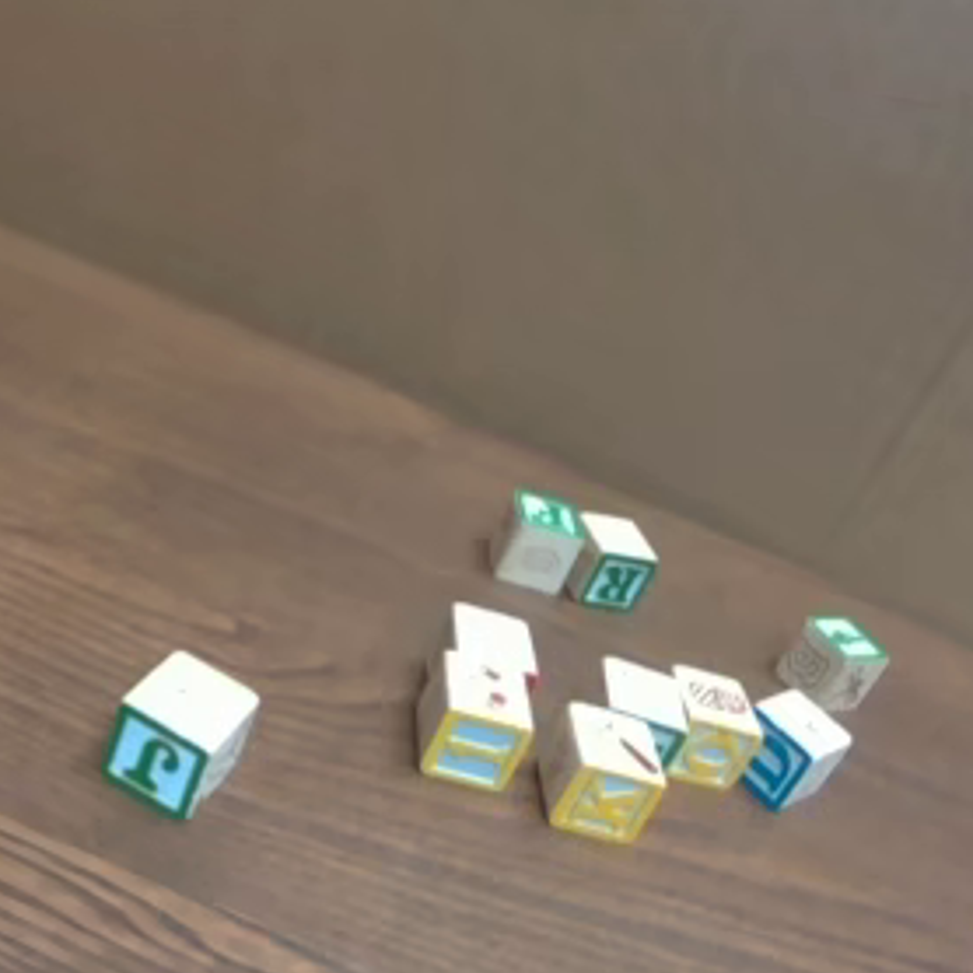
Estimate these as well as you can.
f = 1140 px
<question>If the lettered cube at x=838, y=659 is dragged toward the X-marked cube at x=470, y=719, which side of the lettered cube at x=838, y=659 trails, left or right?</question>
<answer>right</answer>
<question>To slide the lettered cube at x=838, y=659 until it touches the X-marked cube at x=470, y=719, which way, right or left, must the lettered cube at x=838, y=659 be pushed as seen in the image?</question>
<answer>left</answer>
